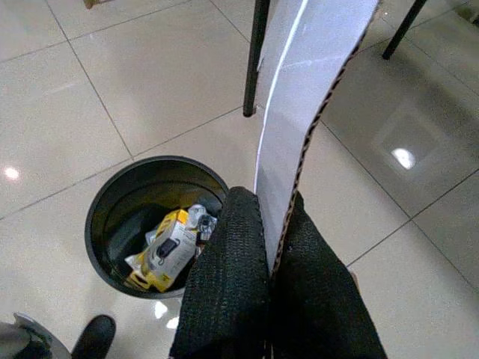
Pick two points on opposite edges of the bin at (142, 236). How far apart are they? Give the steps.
Real span ≈ 23.6 cm
Edge pixels: (118, 289), (179, 156)
Apparent span = √((179 - 118)² + (289 - 156)²) = 146 px
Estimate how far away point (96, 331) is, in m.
0.603
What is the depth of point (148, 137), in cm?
84.0
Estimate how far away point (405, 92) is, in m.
0.985
